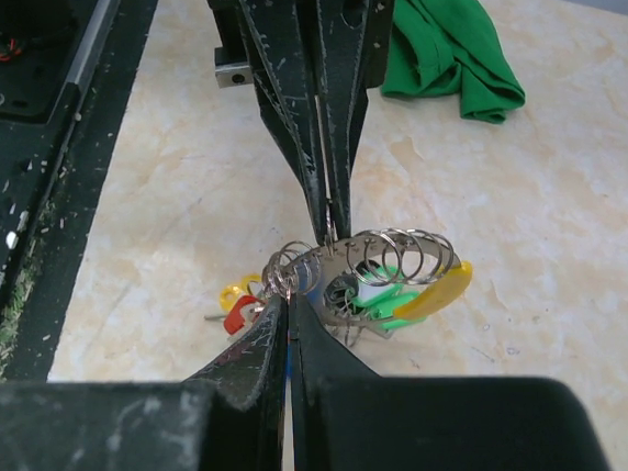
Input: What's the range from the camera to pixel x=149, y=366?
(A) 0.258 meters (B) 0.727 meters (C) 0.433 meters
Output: A
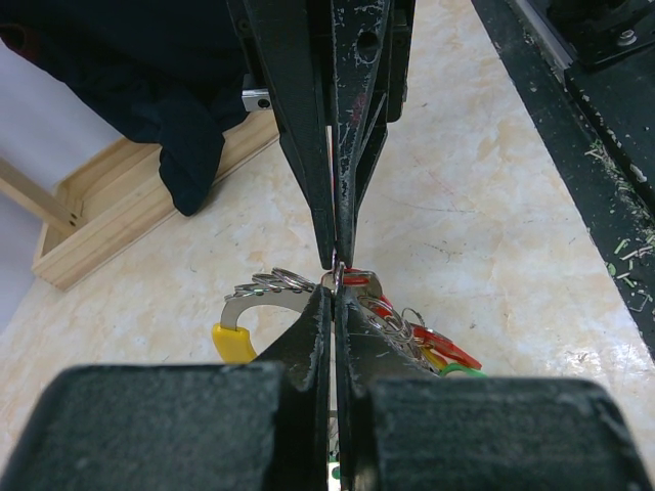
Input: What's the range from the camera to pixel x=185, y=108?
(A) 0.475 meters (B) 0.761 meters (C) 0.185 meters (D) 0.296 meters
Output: A
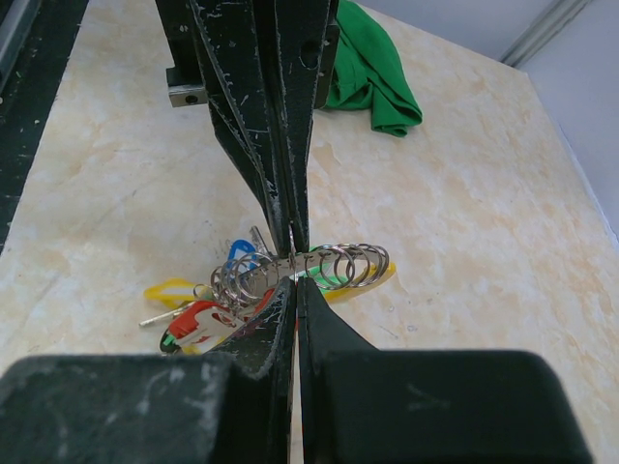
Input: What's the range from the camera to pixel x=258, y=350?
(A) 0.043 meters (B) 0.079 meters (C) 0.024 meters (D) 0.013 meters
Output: B
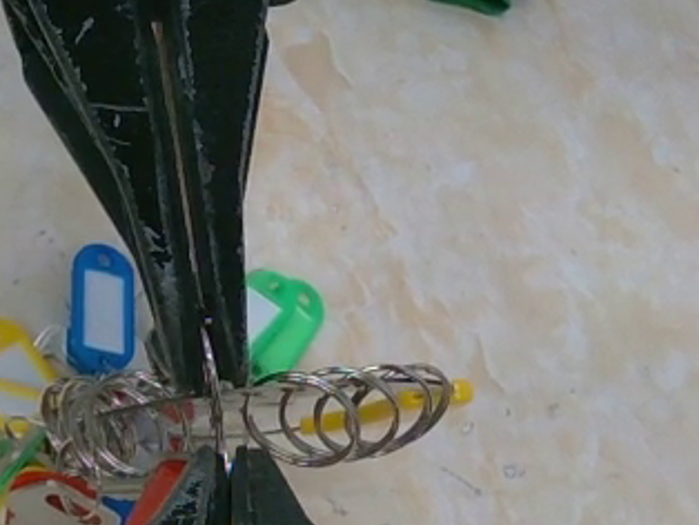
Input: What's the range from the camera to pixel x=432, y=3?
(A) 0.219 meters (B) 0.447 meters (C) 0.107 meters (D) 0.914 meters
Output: B
